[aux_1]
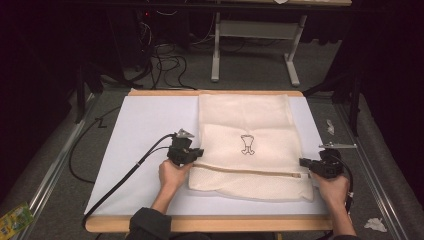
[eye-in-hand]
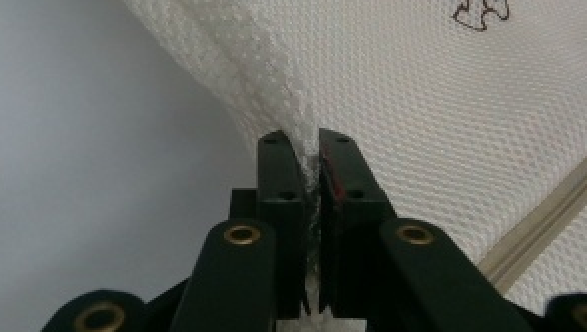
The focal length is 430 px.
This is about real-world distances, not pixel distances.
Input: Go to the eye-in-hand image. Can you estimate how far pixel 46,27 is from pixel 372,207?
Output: 14.3cm
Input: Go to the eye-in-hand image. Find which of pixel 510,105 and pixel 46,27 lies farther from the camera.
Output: pixel 510,105
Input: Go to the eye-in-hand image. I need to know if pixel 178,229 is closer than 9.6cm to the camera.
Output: no
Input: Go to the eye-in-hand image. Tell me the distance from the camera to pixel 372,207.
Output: 8.3cm
